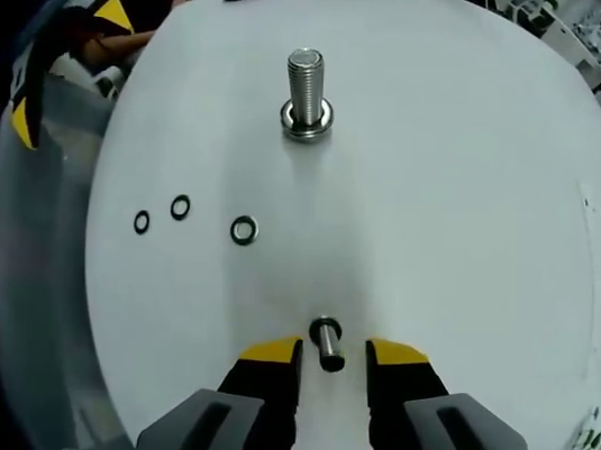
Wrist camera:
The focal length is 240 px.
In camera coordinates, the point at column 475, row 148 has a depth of 15.6 centimetres.
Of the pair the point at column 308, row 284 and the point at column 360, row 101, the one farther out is the point at column 360, row 101.
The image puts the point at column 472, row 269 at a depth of 13.6 centimetres.
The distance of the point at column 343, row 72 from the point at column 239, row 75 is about 9.4 centimetres.
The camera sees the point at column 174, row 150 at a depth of 17.2 centimetres.
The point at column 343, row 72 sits 17.9 centimetres from the camera.
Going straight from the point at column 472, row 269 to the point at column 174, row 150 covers 24.9 centimetres.
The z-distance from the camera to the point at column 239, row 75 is 18.6 centimetres.
